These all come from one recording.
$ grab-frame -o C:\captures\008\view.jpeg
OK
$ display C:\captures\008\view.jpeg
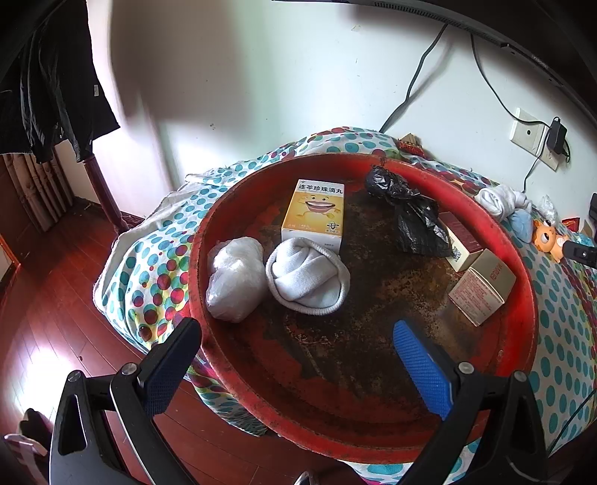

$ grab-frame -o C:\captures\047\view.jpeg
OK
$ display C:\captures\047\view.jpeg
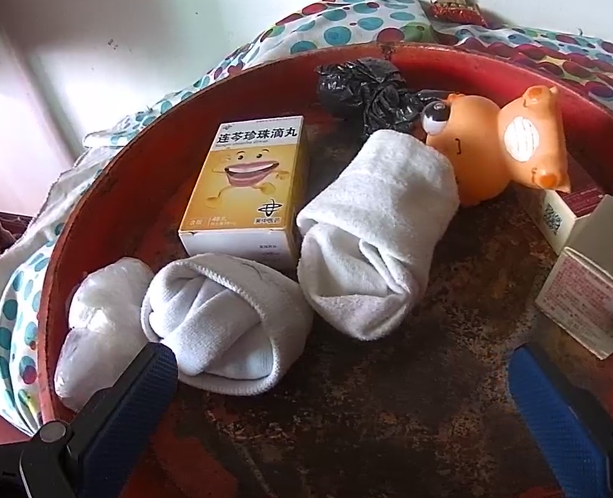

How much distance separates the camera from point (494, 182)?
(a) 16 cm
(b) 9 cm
a

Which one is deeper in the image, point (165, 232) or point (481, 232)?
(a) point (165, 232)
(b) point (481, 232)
a

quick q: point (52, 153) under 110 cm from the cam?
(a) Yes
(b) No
a

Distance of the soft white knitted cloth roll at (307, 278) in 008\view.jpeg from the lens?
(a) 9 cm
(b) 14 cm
b

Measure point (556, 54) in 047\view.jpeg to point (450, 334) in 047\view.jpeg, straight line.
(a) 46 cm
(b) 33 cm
b

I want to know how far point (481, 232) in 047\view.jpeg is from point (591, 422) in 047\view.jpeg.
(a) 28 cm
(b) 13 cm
b

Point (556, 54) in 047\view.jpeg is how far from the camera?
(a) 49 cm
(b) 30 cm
b

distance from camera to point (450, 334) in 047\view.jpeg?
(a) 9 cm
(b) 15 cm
b

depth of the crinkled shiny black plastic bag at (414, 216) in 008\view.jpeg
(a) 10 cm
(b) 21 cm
b

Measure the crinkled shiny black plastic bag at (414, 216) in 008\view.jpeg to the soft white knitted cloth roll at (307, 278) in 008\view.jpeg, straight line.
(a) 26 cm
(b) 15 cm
b

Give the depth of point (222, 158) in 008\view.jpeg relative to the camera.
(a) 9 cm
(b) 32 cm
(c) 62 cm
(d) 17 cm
c

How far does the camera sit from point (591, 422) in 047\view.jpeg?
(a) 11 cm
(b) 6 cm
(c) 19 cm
b

